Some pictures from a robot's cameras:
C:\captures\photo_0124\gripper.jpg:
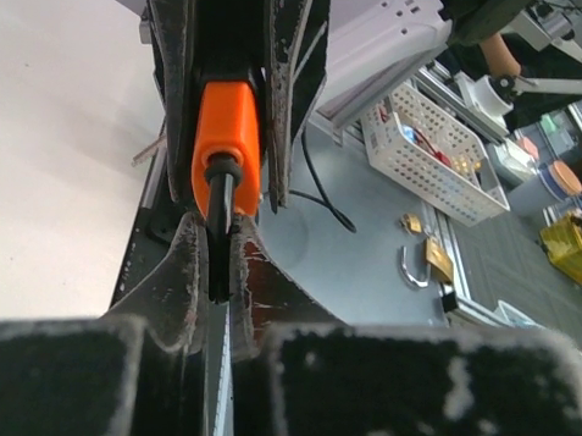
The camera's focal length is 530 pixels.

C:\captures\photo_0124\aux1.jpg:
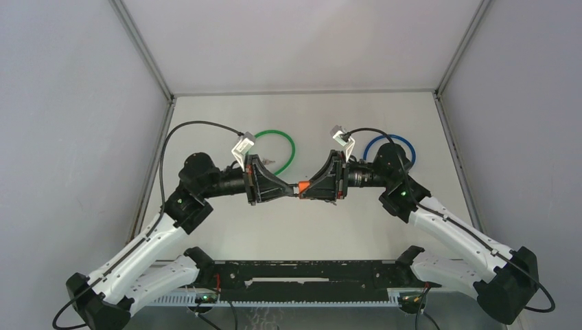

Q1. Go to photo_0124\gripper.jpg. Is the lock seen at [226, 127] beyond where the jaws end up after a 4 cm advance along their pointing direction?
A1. no

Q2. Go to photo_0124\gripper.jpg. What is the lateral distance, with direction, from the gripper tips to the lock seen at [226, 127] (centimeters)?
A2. right: 0.1 cm

